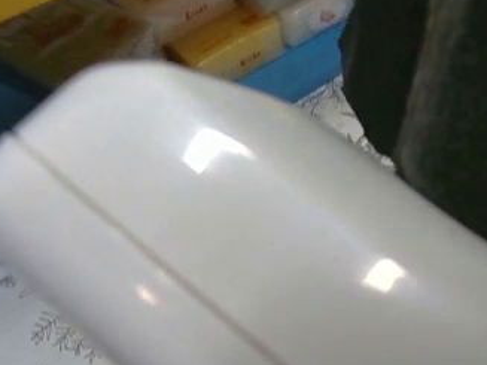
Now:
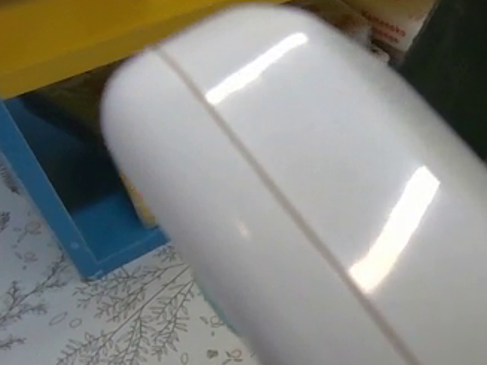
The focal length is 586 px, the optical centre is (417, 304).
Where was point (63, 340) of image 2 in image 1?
[36, 312]
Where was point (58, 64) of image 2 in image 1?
out of view
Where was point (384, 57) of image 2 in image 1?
out of view
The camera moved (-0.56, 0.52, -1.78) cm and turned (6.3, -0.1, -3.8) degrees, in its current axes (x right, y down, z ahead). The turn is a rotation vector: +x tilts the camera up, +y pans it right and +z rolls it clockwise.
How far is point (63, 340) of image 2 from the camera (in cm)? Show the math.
Same point in image 1: (36, 312)
Lens distortion: too large to triangulate
Depth by eye ≈ 34.2 cm
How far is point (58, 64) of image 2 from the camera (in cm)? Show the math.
Same point in image 1: out of view, so can't triangulate
Depth by eye ≈ 27.1 cm
